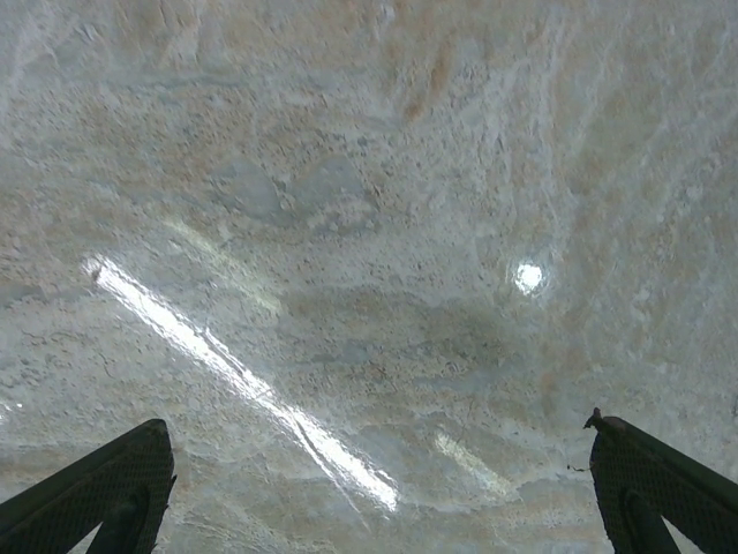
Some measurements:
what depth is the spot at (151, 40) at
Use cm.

13.8 cm, roughly.

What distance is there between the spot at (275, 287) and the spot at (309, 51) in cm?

Estimated: 7.3 cm.

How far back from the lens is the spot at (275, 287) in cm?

That's 14.3 cm.

